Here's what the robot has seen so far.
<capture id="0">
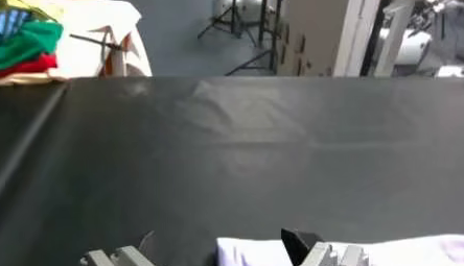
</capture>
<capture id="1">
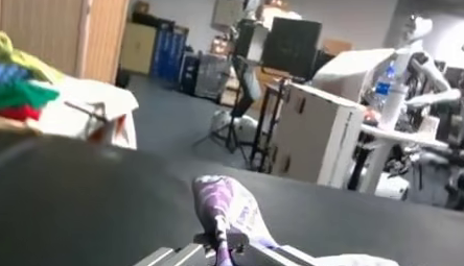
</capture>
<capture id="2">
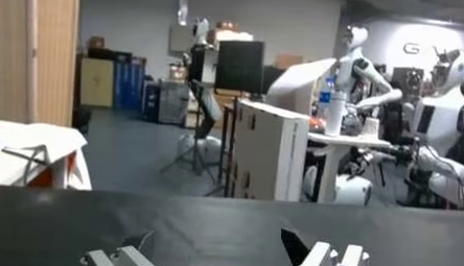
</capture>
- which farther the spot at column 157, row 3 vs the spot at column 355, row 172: the spot at column 157, row 3
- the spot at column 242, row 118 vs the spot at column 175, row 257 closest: the spot at column 175, row 257
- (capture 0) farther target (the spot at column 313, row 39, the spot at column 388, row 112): the spot at column 313, row 39
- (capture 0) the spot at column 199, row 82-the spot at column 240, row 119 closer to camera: the spot at column 240, row 119
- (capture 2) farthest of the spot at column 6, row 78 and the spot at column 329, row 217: the spot at column 6, row 78
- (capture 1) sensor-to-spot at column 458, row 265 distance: 439 mm
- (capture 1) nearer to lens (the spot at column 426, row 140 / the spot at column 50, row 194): the spot at column 50, row 194
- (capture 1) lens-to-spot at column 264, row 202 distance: 492 mm
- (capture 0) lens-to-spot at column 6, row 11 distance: 511 mm
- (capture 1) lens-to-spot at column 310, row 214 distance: 491 mm
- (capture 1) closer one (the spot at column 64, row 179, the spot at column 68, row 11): the spot at column 64, row 179
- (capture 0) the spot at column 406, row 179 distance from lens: 378 mm
